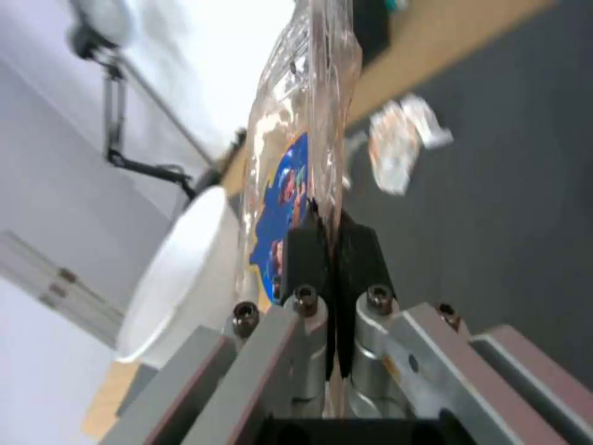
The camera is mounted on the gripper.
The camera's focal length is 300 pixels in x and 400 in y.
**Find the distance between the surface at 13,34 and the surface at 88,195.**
41.0 cm

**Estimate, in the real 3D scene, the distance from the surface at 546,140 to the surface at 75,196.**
126.7 cm

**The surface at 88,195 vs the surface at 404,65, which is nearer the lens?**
the surface at 404,65

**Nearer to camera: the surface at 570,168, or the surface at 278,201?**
the surface at 278,201

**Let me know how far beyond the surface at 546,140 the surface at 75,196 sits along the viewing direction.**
77.7 cm

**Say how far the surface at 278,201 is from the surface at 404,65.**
41.9 cm

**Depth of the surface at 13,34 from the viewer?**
91.8 cm

